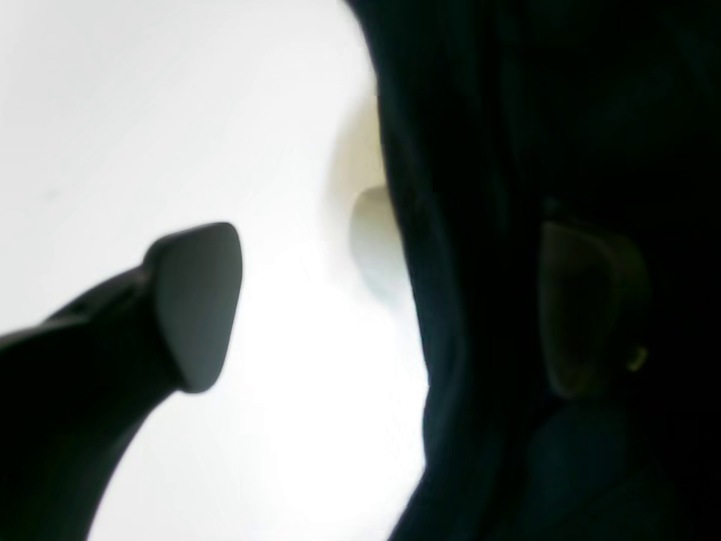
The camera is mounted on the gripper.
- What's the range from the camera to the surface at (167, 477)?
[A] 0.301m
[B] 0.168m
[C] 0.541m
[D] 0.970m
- [B] 0.168m
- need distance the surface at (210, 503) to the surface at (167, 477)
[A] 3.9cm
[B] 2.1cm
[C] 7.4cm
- [B] 2.1cm
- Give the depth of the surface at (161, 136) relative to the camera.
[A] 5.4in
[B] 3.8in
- [A] 5.4in
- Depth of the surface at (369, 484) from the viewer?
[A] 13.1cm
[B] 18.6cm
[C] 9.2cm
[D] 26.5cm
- [A] 13.1cm
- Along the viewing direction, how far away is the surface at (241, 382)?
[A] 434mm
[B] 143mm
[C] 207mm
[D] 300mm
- [B] 143mm
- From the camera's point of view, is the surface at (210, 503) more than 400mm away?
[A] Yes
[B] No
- [B] No
